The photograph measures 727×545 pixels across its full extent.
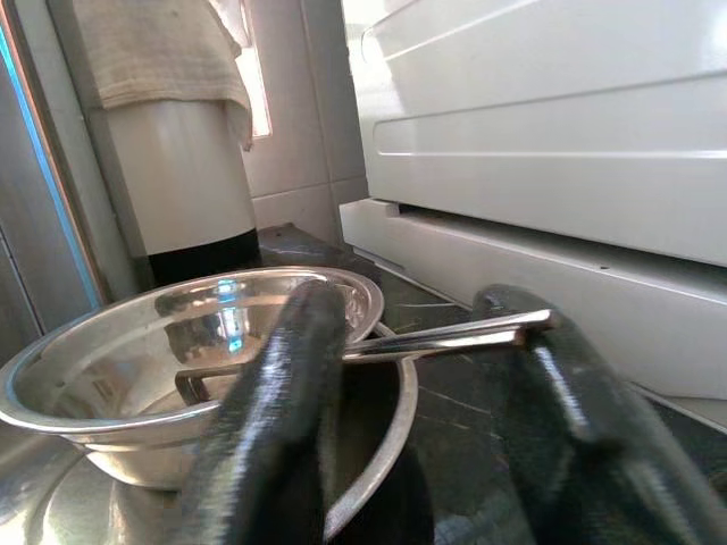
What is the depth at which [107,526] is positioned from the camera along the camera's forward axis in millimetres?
153

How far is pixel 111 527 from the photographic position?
0.153m

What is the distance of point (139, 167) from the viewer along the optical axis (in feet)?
1.377

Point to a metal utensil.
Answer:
(443,336)

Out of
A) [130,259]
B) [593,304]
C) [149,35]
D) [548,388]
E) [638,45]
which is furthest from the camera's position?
[149,35]

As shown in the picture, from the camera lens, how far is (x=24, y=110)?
25.1cm

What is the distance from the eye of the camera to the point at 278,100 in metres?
0.631

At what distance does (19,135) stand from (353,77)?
12.27 inches

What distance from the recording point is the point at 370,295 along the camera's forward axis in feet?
0.624

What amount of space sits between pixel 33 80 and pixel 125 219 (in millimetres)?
99

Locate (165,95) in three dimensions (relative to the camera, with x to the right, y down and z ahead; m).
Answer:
(-0.180, -0.158, 0.414)

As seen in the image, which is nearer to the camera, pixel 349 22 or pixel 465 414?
pixel 465 414

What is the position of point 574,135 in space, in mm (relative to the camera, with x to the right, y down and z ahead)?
(120, -74, 252)

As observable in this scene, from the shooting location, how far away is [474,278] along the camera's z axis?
350mm

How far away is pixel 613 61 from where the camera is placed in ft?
0.732

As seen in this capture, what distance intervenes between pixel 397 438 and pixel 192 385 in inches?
4.11

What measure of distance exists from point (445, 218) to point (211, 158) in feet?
0.789

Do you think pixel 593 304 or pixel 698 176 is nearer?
pixel 698 176
